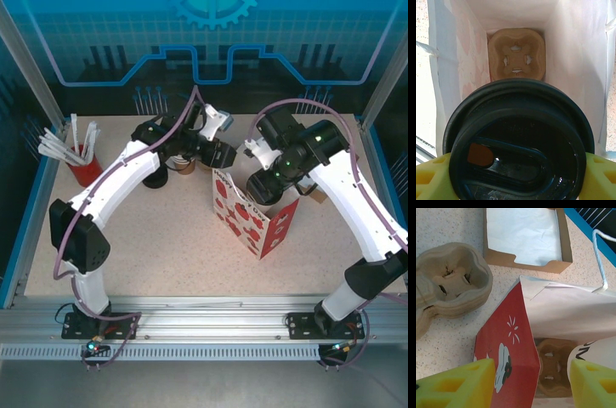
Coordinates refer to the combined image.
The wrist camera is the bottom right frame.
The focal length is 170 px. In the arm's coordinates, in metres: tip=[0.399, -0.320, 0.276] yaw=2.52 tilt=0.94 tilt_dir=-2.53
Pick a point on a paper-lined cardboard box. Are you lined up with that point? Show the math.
Paper-lined cardboard box: pixel (521, 228)
Spot straight below the gripper: (528, 368)
Offset right in the picture: about 0.066 m, ignoring height (the point only appears left of the landing spot because of the viewpoint)
Offset up in the picture: about 0.340 m
Picture right, in the arm's axes = (cos(yaw), sin(yaw)) = (cos(2.52), sin(2.52)) = (-0.813, 0.582)
Picture up, in the arm's axes = (-sin(yaw), cos(yaw)) = (-0.582, -0.813)
Move = offset right * picture right + offset up * picture up = 0.066 * (-0.813, 0.582) + 0.340 * (-0.582, -0.813) = (-0.252, -0.238) m
Target = tip + move = (0.399, -0.320) + (-0.252, -0.238) = (0.147, -0.558) m
Length of the move = sqrt((-0.252)^2 + (-0.238)^2) = 0.347 m
Lined up (within 0.02 m)? 0.347 >= 0.02, so no
